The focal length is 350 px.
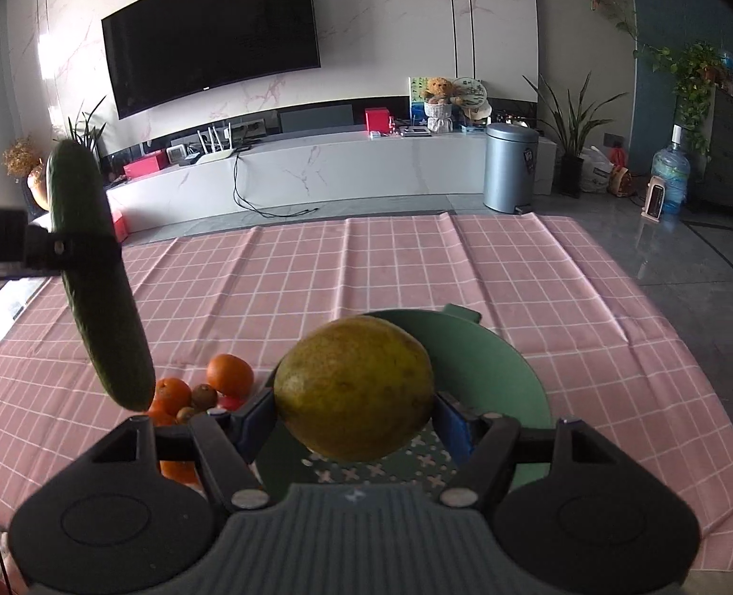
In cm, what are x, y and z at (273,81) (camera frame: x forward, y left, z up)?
(158.6, 48.0, 115.1)

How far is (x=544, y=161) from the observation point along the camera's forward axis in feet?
5.213

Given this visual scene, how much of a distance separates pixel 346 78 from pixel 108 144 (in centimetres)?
155.6

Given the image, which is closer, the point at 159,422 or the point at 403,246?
the point at 159,422

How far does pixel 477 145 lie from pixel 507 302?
1443 mm

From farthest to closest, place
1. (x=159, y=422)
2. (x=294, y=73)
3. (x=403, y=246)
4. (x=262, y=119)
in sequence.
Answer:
1. (x=262, y=119)
2. (x=294, y=73)
3. (x=403, y=246)
4. (x=159, y=422)

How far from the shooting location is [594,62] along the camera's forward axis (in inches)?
56.28

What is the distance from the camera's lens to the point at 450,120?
1.634 m

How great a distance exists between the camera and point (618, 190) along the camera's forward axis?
1.706 meters

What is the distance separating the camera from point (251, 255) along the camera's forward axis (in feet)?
1.798

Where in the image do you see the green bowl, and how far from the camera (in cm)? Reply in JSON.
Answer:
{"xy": [503, 367], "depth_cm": 24.8}

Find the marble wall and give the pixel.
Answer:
[52,53]

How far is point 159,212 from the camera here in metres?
1.730

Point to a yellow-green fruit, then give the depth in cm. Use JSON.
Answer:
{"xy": [354, 388], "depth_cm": 10.4}

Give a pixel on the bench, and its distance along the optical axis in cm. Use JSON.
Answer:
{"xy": [527, 276], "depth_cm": 44.9}

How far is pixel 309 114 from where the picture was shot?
1733 millimetres

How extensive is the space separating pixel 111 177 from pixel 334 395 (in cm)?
250.3

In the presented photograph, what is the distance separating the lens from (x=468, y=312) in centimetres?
27.7

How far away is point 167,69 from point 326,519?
6.924ft

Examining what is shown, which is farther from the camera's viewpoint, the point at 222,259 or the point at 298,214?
the point at 298,214

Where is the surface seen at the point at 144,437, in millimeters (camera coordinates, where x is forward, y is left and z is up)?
(67, 52, -33)
